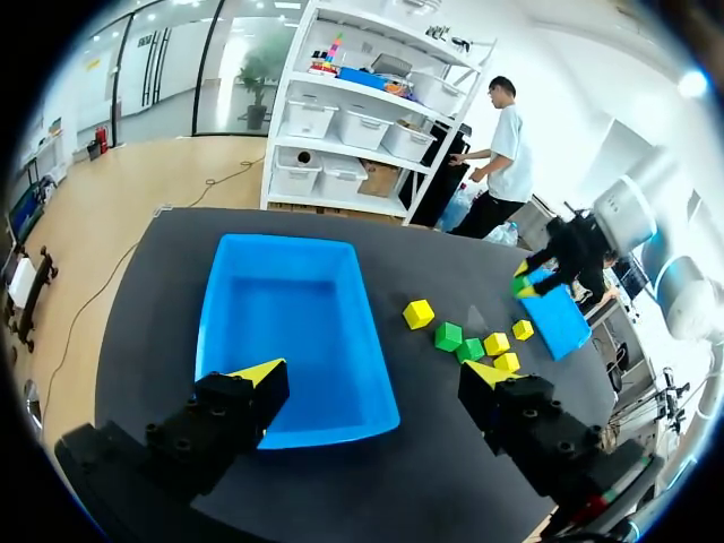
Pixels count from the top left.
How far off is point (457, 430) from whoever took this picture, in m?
About 0.25 meters.
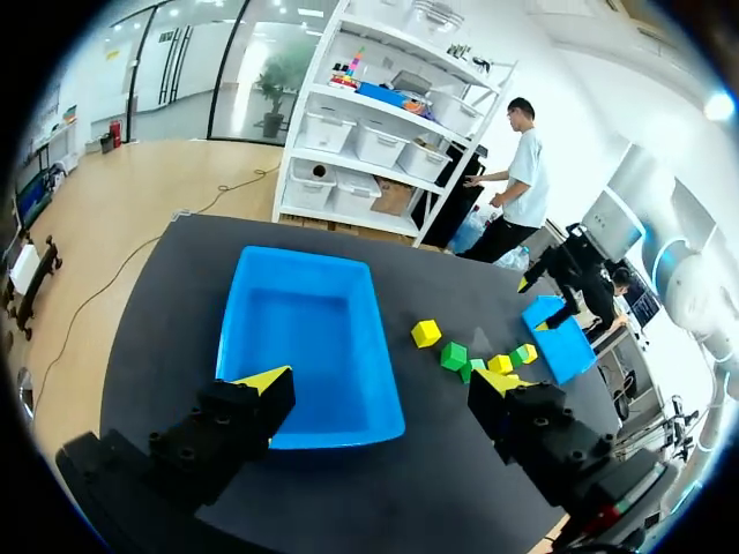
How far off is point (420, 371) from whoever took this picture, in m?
About 0.33 meters.
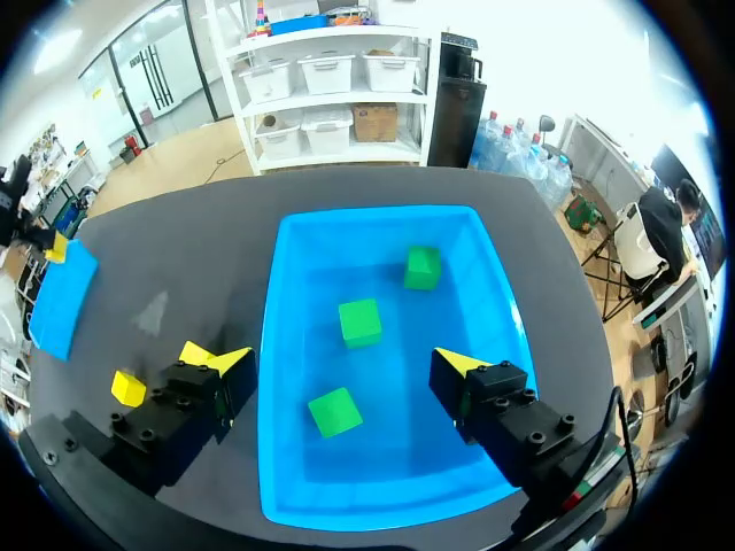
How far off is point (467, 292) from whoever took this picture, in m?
About 0.20 meters.
